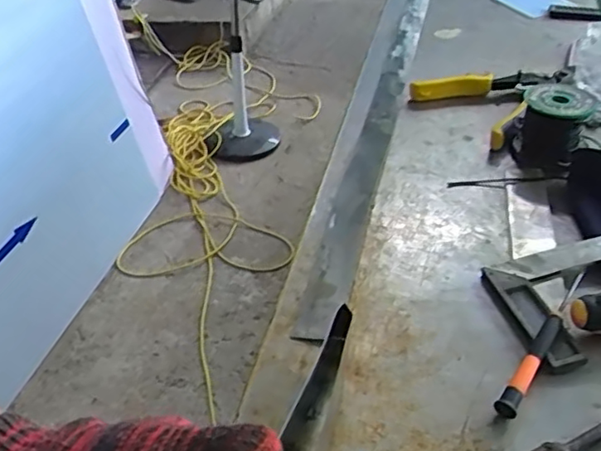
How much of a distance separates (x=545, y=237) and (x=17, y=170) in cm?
184.7

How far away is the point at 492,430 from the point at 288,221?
1.48 metres

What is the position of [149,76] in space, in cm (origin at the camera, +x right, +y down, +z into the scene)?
(-64.4, -63.5, 267.0)

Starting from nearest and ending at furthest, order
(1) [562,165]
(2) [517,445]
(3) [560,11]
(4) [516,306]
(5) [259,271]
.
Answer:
(2) [517,445] < (4) [516,306] < (1) [562,165] < (3) [560,11] < (5) [259,271]

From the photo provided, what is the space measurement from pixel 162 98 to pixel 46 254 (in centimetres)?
85.1

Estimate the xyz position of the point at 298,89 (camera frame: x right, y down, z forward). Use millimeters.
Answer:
(-7, -572, 2639)

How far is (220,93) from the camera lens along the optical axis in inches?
100.54

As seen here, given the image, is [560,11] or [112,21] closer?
[560,11]

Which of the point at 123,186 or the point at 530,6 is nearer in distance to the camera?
the point at 530,6

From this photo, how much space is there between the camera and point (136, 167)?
1.90 meters

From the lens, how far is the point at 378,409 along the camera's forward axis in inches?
17.01

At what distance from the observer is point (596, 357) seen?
0.46 metres

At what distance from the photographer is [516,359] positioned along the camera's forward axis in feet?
1.50

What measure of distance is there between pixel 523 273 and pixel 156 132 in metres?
1.63

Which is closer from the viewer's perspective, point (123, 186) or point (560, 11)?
point (560, 11)

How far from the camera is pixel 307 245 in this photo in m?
0.57

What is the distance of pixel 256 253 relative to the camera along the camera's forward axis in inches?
69.39

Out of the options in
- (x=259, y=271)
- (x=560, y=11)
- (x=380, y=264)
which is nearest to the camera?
(x=380, y=264)

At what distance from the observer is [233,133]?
2.29 meters

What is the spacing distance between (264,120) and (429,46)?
5.054 feet

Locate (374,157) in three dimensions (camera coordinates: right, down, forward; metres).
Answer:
(0.080, -0.074, 0.676)

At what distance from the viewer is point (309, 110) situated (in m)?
2.53

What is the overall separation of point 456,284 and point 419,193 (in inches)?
5.22
